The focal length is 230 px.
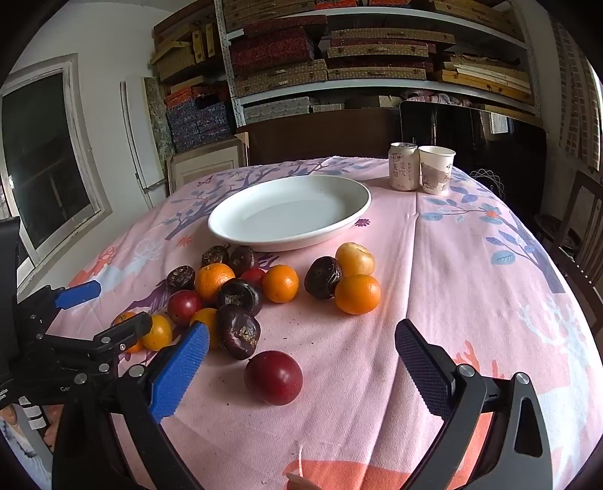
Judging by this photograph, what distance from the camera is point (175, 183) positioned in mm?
1395

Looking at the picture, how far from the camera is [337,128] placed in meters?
1.093

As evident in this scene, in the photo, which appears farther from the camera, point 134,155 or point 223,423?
point 134,155

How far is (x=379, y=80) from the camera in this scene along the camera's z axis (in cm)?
91.3

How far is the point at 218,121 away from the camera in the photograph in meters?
1.275

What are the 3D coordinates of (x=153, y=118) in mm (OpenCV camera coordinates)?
(-1063, -989, 1176)

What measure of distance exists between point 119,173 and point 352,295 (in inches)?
61.92

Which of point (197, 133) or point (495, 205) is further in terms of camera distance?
point (197, 133)

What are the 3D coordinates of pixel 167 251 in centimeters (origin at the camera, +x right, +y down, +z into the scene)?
(-24.0, -1.0, 36.2)

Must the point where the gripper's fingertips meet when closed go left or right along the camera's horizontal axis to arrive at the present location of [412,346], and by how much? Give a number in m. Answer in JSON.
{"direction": "right", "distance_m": 0.047}

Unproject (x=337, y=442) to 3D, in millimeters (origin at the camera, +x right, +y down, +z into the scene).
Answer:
(22, 119, 113)

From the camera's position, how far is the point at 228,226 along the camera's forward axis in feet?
1.192

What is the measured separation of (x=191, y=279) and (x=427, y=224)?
0.330 m

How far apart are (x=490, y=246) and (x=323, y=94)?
133.6 cm

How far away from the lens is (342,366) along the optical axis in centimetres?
16.3

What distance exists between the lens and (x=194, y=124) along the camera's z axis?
4.278 feet

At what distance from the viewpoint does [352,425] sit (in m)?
0.122

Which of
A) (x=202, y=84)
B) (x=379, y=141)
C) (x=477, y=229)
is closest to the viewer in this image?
(x=477, y=229)

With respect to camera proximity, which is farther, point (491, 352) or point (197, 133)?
point (197, 133)

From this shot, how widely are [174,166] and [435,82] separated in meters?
1.719

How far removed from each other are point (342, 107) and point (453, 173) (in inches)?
36.44

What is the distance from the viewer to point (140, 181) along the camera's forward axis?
1.220 meters

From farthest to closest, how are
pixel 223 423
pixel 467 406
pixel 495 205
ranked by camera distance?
pixel 495 205 → pixel 223 423 → pixel 467 406

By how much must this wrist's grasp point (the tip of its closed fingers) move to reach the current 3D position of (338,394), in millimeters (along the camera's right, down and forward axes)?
(24, 62, 14)

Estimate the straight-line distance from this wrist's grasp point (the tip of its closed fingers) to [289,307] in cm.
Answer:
9.9

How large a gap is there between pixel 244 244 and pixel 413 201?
11.55 inches

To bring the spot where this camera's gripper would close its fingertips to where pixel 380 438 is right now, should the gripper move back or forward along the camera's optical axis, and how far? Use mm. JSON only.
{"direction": "back", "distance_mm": 20}
